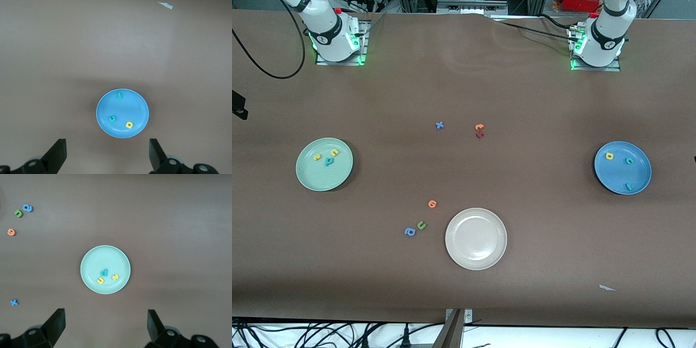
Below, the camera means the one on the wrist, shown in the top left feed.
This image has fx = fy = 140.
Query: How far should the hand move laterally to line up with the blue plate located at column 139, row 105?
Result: Right by 0.096 m
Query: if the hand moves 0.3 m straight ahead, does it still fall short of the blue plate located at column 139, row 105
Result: Yes
